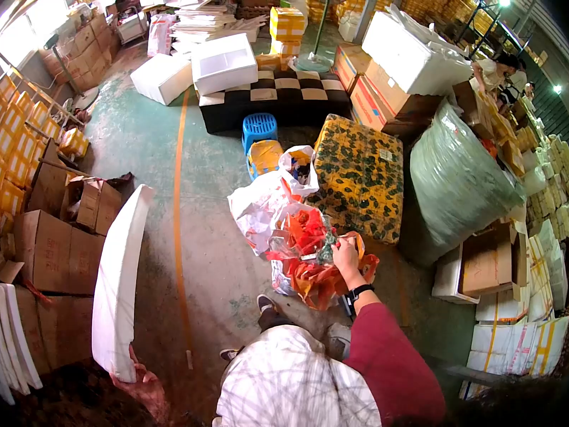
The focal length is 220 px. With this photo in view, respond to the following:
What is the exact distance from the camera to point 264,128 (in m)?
1.52

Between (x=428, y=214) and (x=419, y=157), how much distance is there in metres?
0.37

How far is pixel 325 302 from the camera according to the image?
747mm

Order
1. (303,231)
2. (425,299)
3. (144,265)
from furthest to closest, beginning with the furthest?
(425,299)
(144,265)
(303,231)

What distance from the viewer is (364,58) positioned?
1.39 m

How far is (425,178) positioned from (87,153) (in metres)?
2.79

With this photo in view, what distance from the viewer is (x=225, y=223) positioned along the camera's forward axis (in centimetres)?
148.9

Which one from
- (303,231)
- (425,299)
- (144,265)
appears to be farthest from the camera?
(425,299)

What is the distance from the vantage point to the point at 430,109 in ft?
4.00

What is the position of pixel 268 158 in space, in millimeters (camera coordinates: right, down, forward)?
(-105, -365, 1414)

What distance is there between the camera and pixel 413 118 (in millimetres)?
1308

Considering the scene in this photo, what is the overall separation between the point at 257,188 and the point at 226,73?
0.85 m

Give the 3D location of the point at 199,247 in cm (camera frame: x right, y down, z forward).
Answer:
(-59.3, 23.9, 143.0)

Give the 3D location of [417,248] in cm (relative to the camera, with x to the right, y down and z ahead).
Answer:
(113.3, 29.7, 159.8)

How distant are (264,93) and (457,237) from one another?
165.9 centimetres

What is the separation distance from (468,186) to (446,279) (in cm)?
95.4

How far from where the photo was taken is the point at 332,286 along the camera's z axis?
77.2cm

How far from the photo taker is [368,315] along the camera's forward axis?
1.368ft

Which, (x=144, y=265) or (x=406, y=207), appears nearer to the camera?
(x=144, y=265)

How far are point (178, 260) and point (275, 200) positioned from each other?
0.82 meters

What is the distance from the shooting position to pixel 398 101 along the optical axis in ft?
3.88
